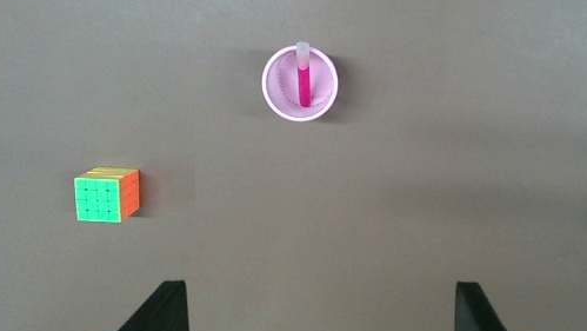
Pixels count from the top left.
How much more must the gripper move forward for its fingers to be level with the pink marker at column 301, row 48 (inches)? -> 14.8 in.
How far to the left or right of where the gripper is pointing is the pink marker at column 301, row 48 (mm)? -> 47 mm to the left.
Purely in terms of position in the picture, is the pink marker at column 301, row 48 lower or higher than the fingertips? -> Higher.
